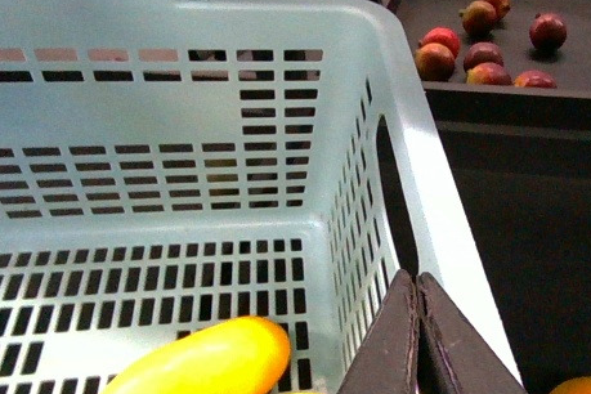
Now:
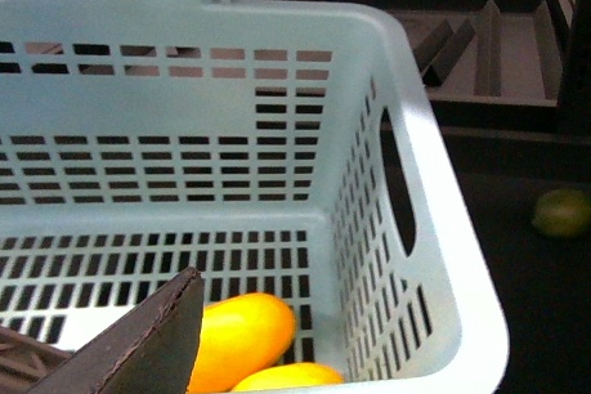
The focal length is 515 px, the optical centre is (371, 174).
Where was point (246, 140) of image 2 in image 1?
[233, 147]
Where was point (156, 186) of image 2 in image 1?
[138, 196]
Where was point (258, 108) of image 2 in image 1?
[244, 113]
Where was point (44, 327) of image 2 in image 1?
[21, 355]
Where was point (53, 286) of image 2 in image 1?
[30, 309]
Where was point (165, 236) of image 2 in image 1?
[150, 249]
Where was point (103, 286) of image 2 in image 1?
[84, 307]
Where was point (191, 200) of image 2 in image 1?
[176, 209]
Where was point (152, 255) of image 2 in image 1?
[137, 271]
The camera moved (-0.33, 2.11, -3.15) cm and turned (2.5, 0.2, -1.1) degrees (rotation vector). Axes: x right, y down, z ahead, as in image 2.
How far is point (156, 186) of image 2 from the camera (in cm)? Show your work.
Same point in image 1: (138, 196)
Lens distortion: small
With the camera's turn undone = (138, 196) rotated by (-2.5, -0.2, 1.1) degrees = (135, 214)
Parallax in y = 214 - 186 = 28 px
Pixels from centre = 214 - 174 = 40 px
Depth = (focal length * move down - pixels from centre * move ahead) / parallax = (515 * 2.11 - 40 * (-3.15)) / 28 = (1086.65 - (-126)) / 28 = 1212.65 / 28 = 43.3 cm
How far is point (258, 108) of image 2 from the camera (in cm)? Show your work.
Same point in image 1: (244, 113)
Lens distortion: small
With the camera's turn undone = (244, 113) rotated by (-2.5, -0.2, 1.1) degrees = (244, 133)
Parallax in y = 133 - 108 = 25 px
Pixels from centre = 133 - 174 = -41 px
Depth = (focal length * move down - pixels from centre * move ahead) / parallax = (515 * 2.11 - (-41) * (-3.15)) / 25 = (1086.65 - 129.15) / 25 = 957.5 / 25 = 38.3 cm
